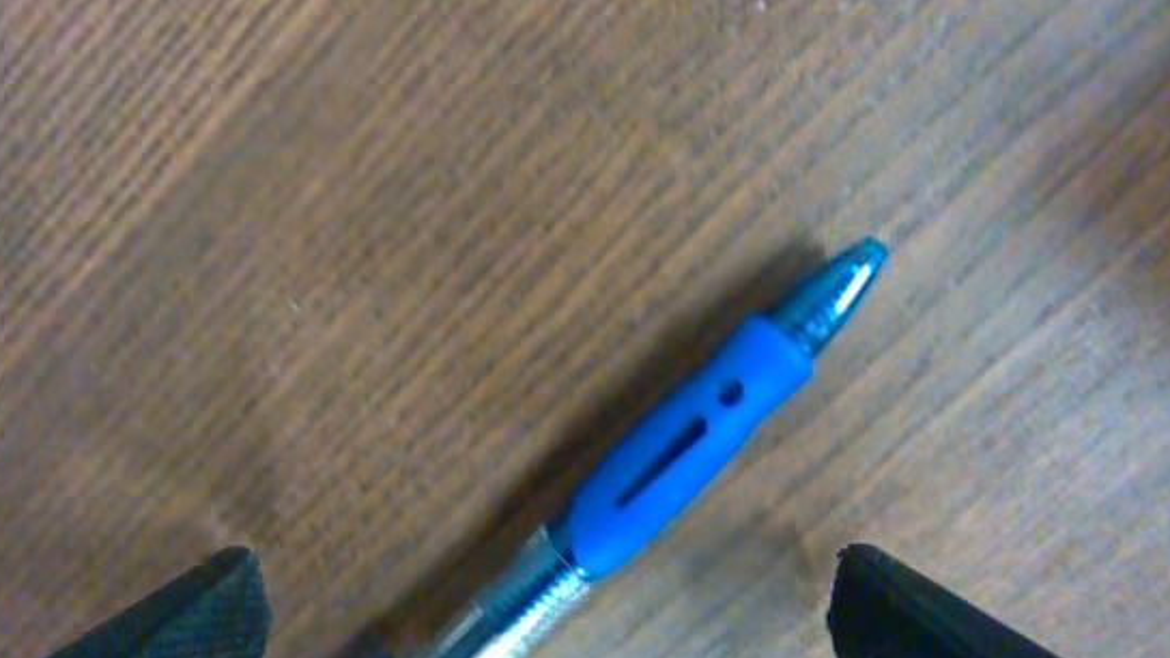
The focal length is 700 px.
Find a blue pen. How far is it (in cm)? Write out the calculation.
Pixel: (691, 433)
Endpoints: (594, 474), (653, 538)
Size in the image = √((653 - 594)² + (538 - 474)²) = 87 px
Actual size ≈ 1.1 cm
Distance from the camera = focal length · actual size / size in the image = 700 · 1.1 / 87 = 8.9 cm
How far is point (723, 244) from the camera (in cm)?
9.7
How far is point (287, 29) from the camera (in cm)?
9.7
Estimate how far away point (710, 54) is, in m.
0.094
